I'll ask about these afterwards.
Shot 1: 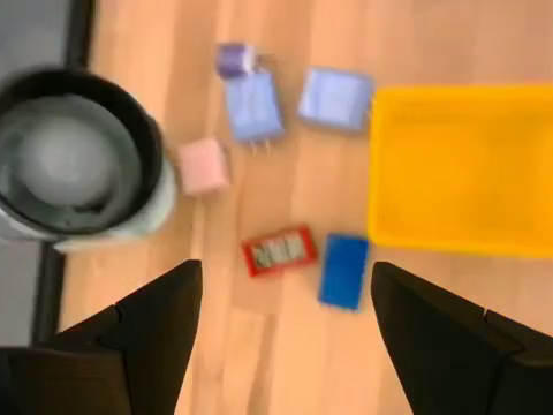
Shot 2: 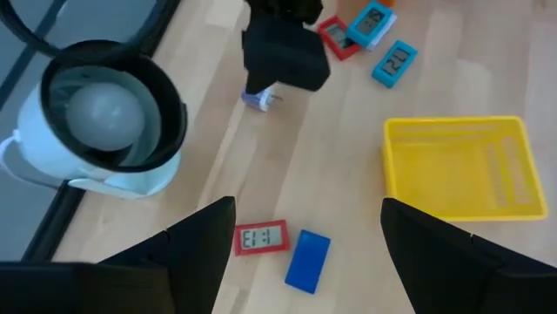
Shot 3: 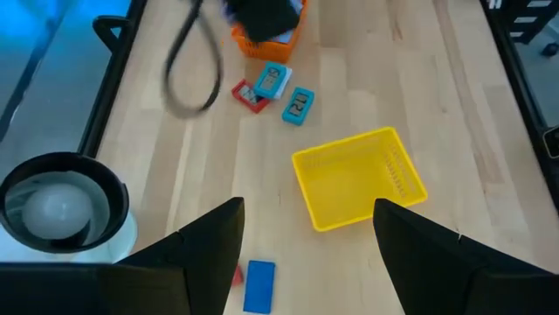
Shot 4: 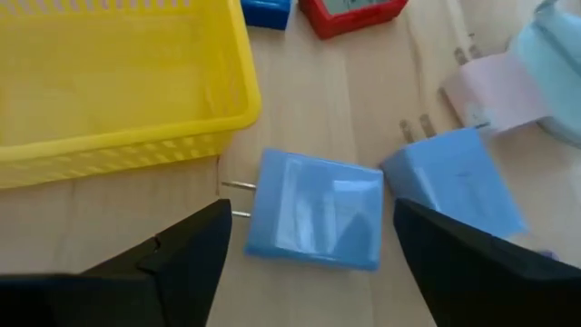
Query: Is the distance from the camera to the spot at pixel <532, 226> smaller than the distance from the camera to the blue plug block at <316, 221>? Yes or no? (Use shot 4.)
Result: No.
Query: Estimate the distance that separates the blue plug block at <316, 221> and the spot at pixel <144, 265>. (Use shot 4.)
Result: About 74 millimetres.
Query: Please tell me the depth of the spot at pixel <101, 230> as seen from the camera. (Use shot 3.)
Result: About 314 millimetres.
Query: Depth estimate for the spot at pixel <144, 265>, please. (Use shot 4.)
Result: About 60 millimetres.
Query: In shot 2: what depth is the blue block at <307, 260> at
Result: About 312 millimetres.
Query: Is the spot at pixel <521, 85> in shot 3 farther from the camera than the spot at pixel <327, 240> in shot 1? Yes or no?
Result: Yes.
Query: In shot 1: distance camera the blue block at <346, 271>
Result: About 319 millimetres.
